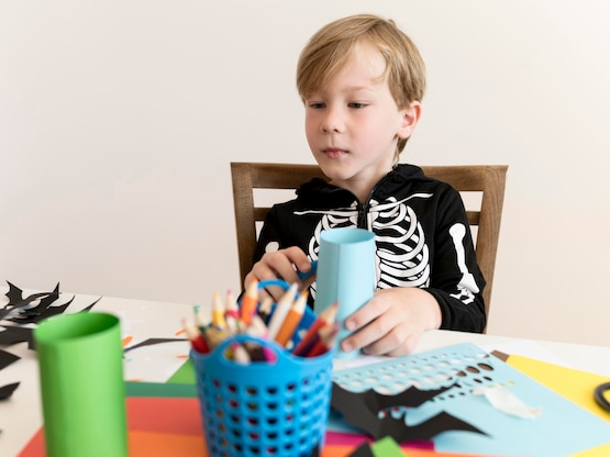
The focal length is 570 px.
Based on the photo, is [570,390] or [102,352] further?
[570,390]

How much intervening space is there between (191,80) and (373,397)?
142cm

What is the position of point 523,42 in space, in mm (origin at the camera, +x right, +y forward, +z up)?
(584, 1520, 498)

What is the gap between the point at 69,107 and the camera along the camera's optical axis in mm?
1929

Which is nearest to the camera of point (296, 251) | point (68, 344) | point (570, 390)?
point (68, 344)

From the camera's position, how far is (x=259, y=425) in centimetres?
44

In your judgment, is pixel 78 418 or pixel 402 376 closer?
pixel 78 418

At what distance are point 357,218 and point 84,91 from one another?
125 cm

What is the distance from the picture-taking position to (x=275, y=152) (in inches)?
68.7

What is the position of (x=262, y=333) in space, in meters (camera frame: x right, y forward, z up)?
(-0.03, 0.44, -0.08)

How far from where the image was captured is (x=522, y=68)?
5.05 ft

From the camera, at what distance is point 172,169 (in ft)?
6.12

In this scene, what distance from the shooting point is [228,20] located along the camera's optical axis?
1707 mm

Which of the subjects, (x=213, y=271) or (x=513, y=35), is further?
(x=213, y=271)

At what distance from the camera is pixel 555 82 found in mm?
1529

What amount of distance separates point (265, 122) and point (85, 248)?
83cm

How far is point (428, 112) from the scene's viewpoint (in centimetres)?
161

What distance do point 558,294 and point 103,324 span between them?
1.50m

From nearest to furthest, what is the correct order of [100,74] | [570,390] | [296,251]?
1. [570,390]
2. [296,251]
3. [100,74]

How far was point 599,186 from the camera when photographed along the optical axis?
1.56 metres

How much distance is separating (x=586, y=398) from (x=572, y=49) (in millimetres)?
1182

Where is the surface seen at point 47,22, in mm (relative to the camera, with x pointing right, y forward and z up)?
(-845, 1886, 677)

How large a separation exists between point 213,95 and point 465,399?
1391 mm
